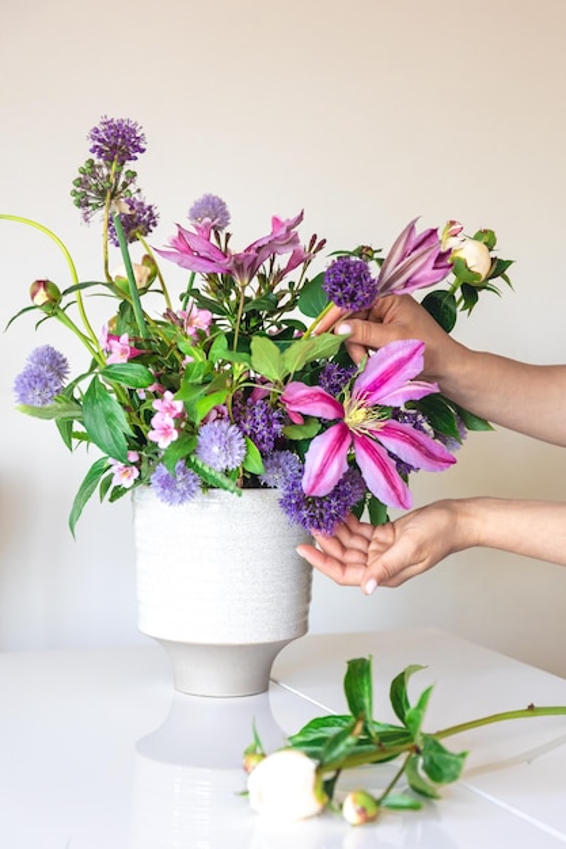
Between the green stem located at (x=130, y=277) and the white ceramic vase located at (x=220, y=587), the distance is 1 ft.
The segment joining the pale pink petal located at (x=414, y=446) and the vase pedestal base located at (x=221, y=667) has a length of 1 ft.
The vase pedestal base located at (x=221, y=667) lies at roughly 6 ft from the camera.
Looking through the camera, the green stem located at (x=130, y=277) is about 6 ft away.
